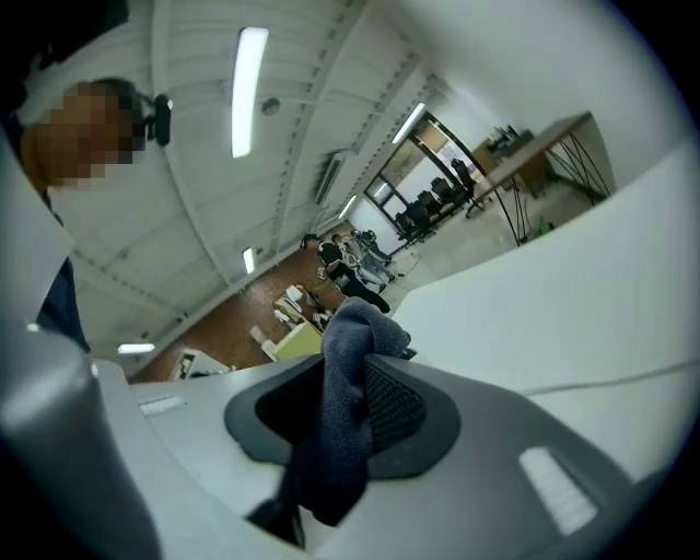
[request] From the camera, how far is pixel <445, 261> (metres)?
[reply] 2.34 m.
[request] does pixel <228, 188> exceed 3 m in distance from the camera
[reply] No.
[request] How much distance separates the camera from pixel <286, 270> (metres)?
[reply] 4.93 m.
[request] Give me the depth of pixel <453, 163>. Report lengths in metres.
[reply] 2.67 m.
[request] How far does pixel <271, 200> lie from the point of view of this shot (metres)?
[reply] 2.94 m.
